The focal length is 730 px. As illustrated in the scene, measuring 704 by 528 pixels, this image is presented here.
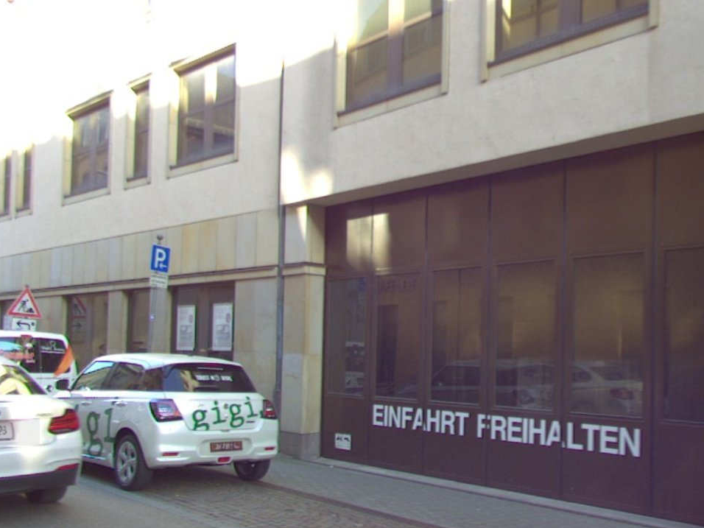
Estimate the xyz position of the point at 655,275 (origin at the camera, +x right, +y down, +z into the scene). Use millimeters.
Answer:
(3349, 110, 7778)

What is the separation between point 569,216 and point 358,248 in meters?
3.98

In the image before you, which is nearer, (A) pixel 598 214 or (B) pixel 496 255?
(A) pixel 598 214

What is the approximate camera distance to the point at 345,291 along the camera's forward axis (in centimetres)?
1241

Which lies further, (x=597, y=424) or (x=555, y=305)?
(x=555, y=305)

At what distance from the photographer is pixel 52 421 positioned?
6.32 metres

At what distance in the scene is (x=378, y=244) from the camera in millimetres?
11497

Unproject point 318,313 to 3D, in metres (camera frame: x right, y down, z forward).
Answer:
(-0.52, 0.79, 12.29)

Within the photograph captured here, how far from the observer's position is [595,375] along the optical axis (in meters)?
8.36

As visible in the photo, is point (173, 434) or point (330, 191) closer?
point (173, 434)

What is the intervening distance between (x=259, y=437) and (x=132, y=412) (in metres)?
1.40

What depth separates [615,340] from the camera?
8.05 metres

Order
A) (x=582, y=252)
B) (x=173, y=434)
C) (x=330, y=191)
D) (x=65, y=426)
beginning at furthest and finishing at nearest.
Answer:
(x=330, y=191)
(x=582, y=252)
(x=173, y=434)
(x=65, y=426)

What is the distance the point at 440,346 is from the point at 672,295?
3.58m

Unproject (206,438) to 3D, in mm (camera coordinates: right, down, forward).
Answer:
(-1567, 1855, 8178)

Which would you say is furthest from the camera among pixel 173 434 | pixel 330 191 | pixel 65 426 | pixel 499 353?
pixel 330 191

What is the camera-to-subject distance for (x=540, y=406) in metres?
8.88

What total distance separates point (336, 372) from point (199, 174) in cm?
499

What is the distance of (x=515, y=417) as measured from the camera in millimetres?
9057

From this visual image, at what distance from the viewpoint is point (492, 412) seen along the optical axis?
934 centimetres

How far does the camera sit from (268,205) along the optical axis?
1315cm

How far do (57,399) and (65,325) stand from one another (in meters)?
13.2

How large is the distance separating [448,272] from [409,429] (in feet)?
7.56
